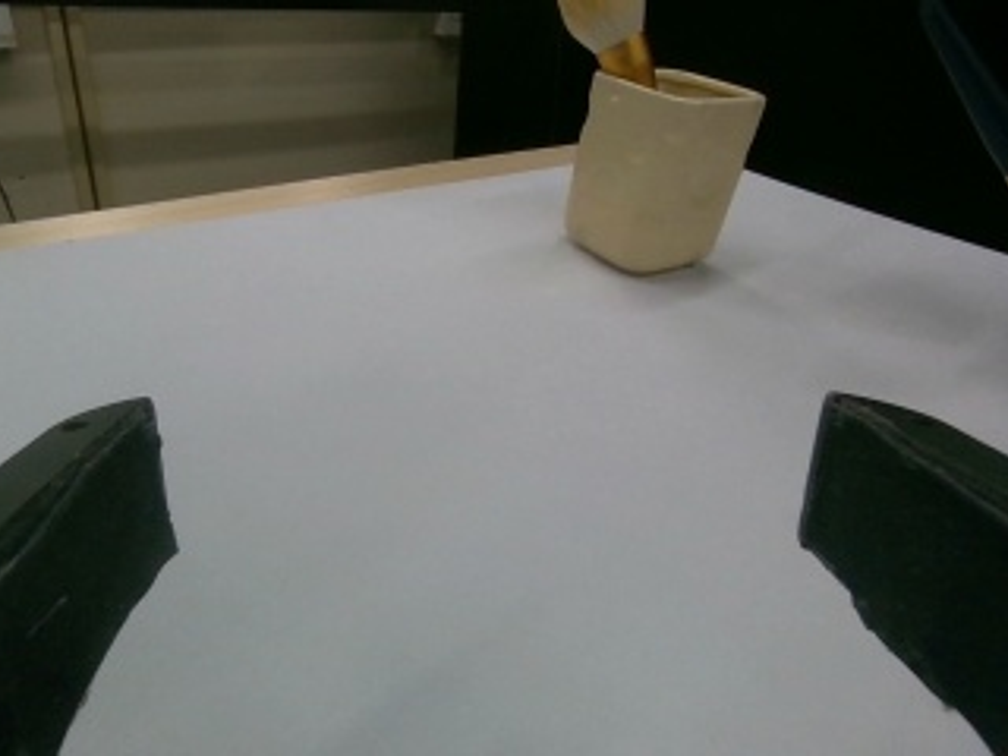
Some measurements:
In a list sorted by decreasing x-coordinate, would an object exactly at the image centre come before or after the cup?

after

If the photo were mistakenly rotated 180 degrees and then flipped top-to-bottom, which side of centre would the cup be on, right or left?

left

